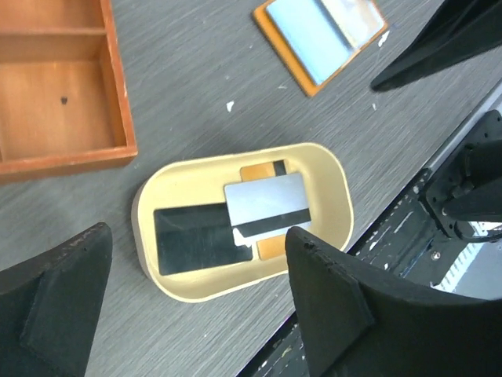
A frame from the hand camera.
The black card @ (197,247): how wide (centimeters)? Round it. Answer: 7
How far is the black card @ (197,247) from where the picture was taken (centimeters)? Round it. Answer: 29
